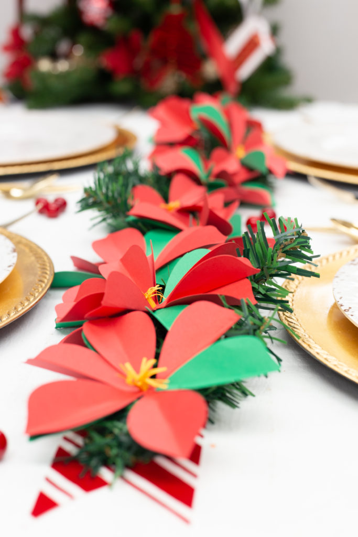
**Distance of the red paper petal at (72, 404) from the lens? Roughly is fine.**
Depth: 57 cm.

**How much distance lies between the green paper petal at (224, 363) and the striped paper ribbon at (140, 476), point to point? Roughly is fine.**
Close to 11 cm.

